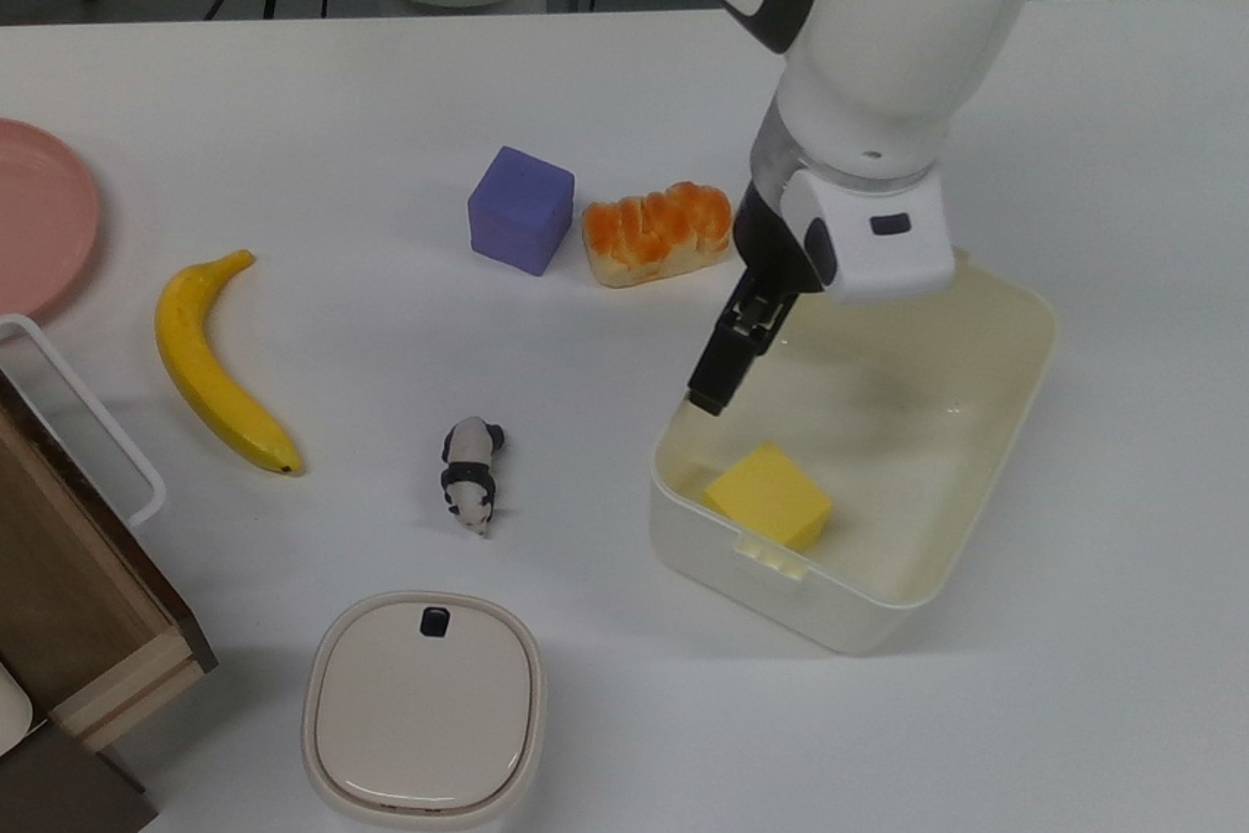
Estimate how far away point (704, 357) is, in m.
0.748
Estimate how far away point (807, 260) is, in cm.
70.2
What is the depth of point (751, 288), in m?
0.735
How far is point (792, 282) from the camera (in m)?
0.719
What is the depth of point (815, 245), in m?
0.654
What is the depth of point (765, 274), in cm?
72.1
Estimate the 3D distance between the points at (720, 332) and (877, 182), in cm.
12.8
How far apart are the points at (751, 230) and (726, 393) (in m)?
0.097
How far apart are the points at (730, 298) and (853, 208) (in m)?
0.134
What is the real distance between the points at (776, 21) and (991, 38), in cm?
10.0
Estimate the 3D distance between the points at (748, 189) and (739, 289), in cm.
6.7
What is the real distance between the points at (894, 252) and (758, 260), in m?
0.096
